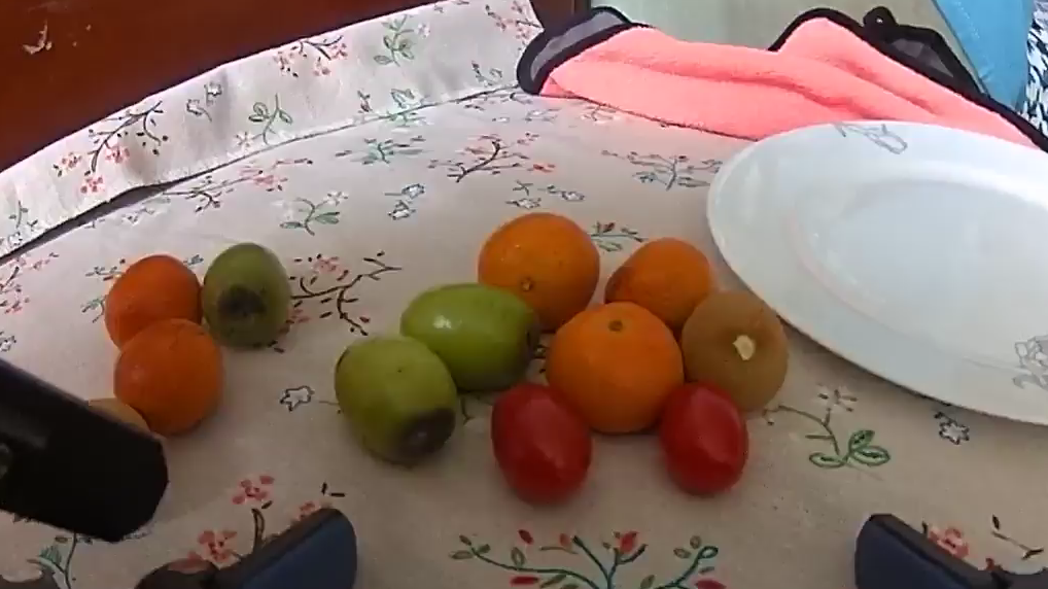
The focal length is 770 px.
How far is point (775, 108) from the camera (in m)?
0.35
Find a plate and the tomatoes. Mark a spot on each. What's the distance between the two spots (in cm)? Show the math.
Plate: pixel (924, 227), depth ≈ 27.0 cm
Tomatoes: pixel (539, 439), depth ≈ 16.1 cm
Offset across the image ≈ 14.9 cm
Depth offset = 27.0 − 16.1 = 10.9 cm
Straight-line distance = √(offset across the image² + depth offset²) = √(14.9² + 10.9²) = 18.5 cm
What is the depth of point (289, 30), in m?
0.37
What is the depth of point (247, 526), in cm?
15.7
